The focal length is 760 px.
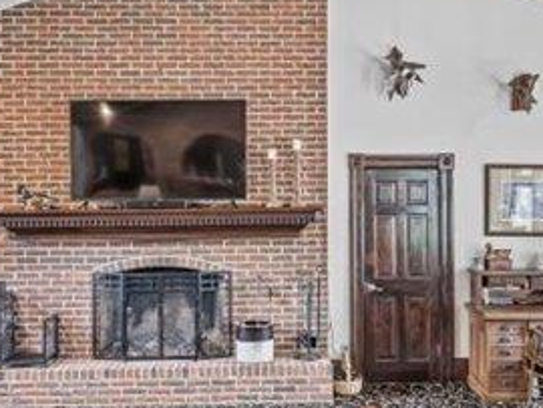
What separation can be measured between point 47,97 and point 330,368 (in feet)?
11.4

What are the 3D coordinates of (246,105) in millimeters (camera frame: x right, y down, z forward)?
(-220, -872, 6895)

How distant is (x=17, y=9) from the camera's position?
6920 mm

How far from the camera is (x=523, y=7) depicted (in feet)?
23.7

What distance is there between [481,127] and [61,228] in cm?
396

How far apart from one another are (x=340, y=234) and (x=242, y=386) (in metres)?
1.71

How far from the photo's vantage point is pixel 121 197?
6.71 meters

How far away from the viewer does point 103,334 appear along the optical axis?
6782 millimetres

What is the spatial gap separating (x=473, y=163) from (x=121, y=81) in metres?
3.33

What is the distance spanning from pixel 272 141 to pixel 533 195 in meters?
2.54

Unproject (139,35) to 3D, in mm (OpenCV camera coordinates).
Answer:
(-1169, -1492, 6931)

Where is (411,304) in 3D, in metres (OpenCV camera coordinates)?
(1.32, 0.96, 7.05)

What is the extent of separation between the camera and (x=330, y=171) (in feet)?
23.3

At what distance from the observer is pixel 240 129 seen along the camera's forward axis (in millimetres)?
6821

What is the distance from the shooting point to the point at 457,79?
7.19 metres

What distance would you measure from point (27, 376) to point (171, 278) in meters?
1.47

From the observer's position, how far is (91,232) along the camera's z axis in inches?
264

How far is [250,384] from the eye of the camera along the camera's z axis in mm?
6370
